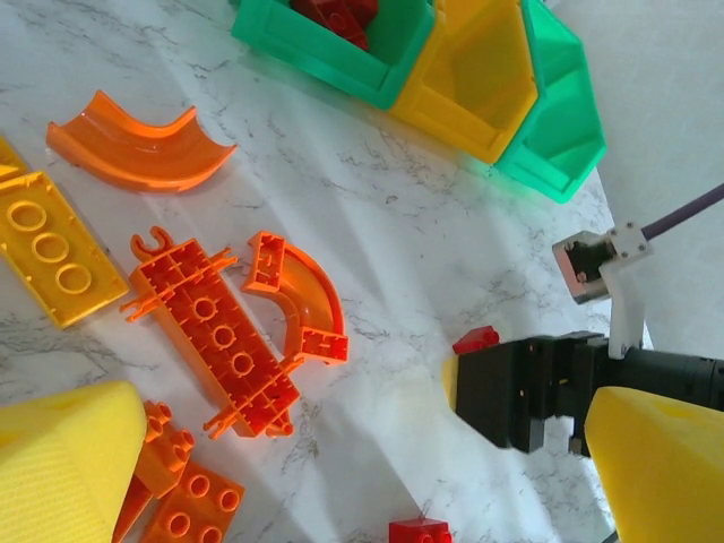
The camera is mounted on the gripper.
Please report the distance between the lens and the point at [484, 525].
30.8 cm
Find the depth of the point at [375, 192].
33.4 cm
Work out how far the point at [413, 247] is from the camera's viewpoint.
34.3 cm
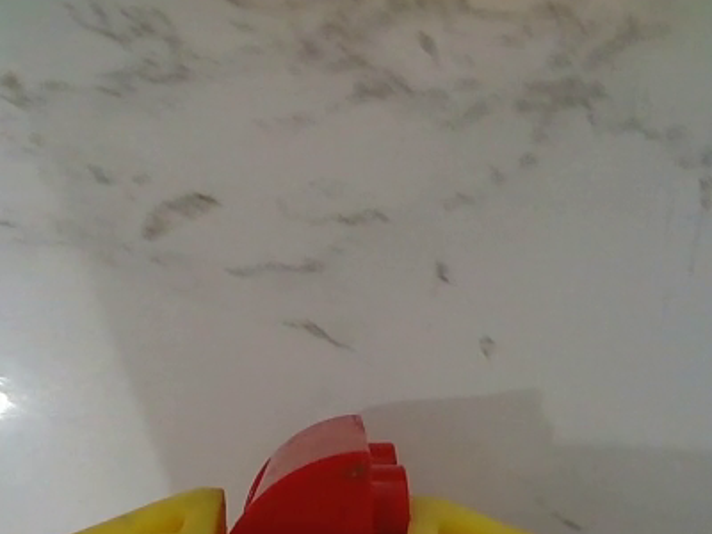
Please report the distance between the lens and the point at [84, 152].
12.8 cm
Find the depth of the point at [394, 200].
12.4 cm
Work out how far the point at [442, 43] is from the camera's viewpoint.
12.6 cm
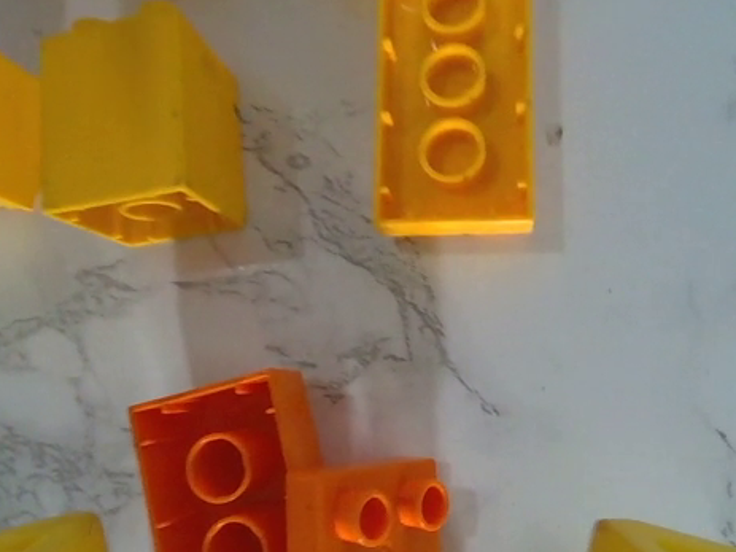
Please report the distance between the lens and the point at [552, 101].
13.8 cm
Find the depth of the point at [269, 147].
15.0 cm
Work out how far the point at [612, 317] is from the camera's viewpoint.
12.8 cm
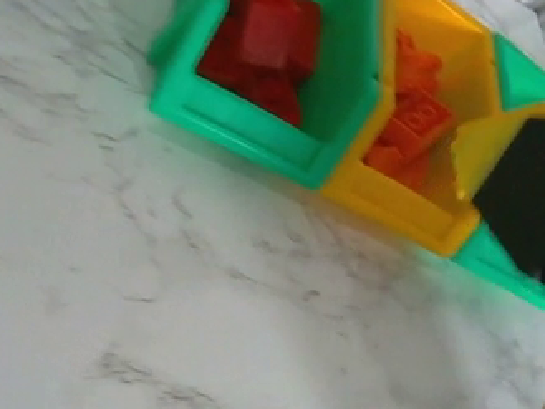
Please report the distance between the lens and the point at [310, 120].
42.5 cm
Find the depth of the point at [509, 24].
75.8 cm
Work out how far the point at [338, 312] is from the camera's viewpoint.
41.9 cm
